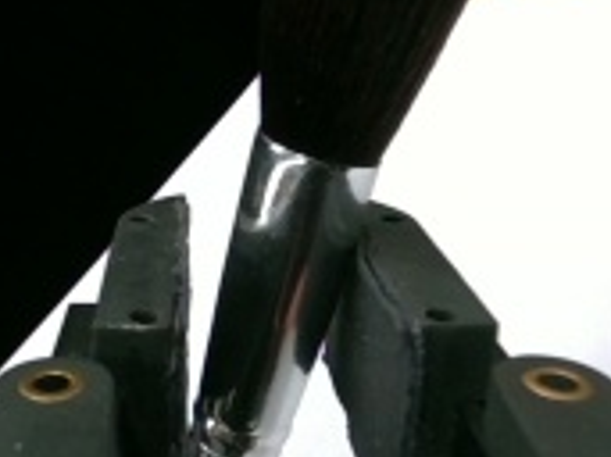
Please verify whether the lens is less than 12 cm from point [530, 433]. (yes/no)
Yes

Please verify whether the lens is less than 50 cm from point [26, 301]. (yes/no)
No

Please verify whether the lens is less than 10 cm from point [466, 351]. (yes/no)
Yes

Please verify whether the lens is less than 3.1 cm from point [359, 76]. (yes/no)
No

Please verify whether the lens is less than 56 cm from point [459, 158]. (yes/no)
Yes

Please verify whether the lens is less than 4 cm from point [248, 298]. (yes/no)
No

